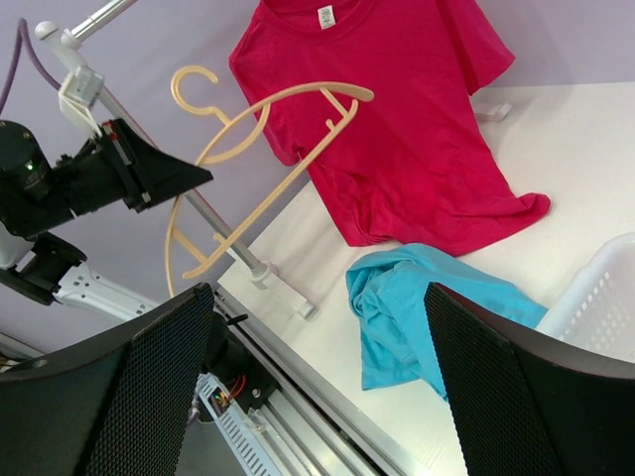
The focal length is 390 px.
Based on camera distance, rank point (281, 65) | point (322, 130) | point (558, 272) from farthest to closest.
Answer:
1. point (322, 130)
2. point (281, 65)
3. point (558, 272)

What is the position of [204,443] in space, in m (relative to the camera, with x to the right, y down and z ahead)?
(-0.189, 0.327, 0.625)

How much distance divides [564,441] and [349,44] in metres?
0.70

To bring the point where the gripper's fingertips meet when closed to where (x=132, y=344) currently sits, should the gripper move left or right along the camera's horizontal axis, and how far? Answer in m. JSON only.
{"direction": "left", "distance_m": 0.042}

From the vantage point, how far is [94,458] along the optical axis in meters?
0.07

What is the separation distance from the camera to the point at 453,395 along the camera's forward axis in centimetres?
12.1

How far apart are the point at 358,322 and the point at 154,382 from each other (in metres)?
0.54

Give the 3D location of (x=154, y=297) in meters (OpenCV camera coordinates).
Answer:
(-0.383, 0.125, 0.885)

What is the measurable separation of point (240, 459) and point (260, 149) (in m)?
0.66

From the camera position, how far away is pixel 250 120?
0.90m

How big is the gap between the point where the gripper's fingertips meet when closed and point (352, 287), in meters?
0.48

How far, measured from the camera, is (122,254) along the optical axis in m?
0.82

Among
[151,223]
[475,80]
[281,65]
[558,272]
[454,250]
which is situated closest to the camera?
[558,272]

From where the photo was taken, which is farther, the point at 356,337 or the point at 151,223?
the point at 151,223

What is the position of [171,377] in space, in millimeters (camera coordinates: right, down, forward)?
(-43, 39, 110)

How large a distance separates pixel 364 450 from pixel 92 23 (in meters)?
0.67

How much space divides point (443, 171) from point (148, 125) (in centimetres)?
58.5

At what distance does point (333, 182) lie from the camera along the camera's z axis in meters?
0.79

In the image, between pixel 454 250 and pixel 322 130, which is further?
pixel 322 130

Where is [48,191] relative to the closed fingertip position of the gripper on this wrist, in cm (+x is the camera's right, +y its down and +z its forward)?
(-26.7, -6.9, 22.9)

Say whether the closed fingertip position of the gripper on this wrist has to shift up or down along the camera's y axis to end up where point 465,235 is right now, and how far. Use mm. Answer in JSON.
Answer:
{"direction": "up", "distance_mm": 30}

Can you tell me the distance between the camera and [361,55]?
2.192 ft

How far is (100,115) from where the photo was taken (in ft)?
2.29

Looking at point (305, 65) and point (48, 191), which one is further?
point (305, 65)

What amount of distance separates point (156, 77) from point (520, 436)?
0.86 meters

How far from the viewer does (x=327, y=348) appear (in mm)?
622

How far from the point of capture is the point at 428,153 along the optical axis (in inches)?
28.64
